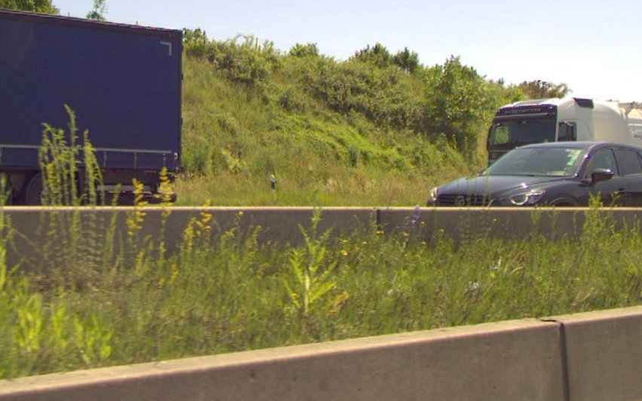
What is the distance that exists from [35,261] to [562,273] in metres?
3.24

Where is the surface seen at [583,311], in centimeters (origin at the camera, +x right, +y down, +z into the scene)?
(129, 53, 409)

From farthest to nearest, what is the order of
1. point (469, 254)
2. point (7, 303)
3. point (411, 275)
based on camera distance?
1. point (469, 254)
2. point (411, 275)
3. point (7, 303)

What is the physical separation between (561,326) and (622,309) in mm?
509

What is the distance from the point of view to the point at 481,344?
140 inches

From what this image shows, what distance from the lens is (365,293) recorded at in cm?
404

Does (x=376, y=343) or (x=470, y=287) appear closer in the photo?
(x=376, y=343)

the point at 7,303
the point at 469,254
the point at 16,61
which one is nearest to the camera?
the point at 7,303

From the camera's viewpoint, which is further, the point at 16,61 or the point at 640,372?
the point at 16,61

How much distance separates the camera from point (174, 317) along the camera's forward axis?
320 centimetres

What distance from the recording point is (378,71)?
45375 millimetres

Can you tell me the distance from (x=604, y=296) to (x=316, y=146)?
99.6 ft

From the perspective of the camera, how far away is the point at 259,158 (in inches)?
1238

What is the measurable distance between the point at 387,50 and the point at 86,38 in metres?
38.5

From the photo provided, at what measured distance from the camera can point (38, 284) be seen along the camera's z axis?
11.2 feet

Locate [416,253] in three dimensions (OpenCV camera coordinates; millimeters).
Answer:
(619, 341, 5276)

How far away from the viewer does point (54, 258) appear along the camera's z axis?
3.55 meters

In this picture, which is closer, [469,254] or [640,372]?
[640,372]

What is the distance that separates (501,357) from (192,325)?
1.47m

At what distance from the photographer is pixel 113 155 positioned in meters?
14.8

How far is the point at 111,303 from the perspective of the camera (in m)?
3.22

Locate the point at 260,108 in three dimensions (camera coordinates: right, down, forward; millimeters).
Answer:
(-3047, -4368, 36696)

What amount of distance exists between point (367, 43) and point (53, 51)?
42.2 meters
